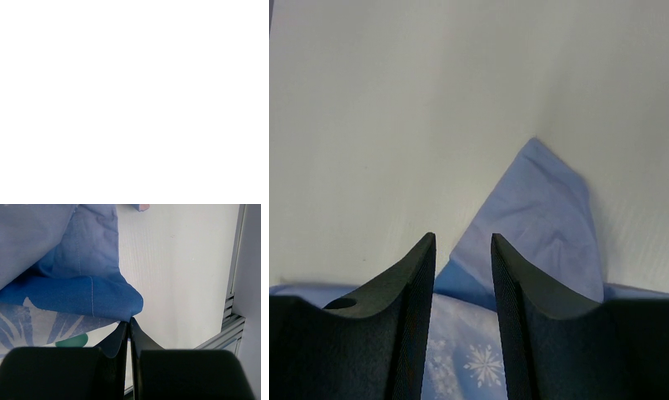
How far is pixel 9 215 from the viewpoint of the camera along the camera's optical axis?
128mm

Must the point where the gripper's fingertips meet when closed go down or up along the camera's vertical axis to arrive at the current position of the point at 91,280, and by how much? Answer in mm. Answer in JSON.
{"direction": "up", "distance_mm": 39}

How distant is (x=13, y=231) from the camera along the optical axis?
0.13m

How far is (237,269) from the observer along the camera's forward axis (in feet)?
1.30

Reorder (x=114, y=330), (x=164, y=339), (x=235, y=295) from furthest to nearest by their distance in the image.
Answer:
(x=235, y=295) → (x=164, y=339) → (x=114, y=330)

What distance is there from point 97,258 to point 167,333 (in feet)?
0.69

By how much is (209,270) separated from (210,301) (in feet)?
0.25

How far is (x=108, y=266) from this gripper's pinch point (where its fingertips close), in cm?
7.6

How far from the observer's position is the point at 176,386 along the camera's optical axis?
0.096 feet

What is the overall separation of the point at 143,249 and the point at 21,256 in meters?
0.15

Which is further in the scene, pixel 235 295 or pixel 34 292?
pixel 235 295

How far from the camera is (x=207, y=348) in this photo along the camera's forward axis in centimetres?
41.5

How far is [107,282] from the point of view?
157 millimetres

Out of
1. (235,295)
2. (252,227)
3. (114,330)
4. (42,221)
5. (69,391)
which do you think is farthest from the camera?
(235,295)

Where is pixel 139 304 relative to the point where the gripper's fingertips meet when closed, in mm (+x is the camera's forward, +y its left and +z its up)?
(4, -11, 16)

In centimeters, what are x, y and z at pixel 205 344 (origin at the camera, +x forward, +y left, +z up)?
(40.6, -19.0, -11.0)

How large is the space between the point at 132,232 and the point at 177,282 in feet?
0.41

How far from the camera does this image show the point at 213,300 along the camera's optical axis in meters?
0.36

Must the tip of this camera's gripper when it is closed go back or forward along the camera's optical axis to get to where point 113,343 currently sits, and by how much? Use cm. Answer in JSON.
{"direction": "back", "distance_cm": 6.3}

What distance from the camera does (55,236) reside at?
150 mm

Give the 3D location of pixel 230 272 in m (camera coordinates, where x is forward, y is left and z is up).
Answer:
(0.372, -0.233, 0.070)

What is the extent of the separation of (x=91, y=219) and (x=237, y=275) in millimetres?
396

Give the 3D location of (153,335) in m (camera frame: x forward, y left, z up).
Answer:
(0.302, -0.042, -0.064)

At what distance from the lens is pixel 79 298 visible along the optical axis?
0.14 m

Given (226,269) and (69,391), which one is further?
(226,269)

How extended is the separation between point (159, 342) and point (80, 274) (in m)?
0.21

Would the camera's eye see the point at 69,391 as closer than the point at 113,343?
Yes
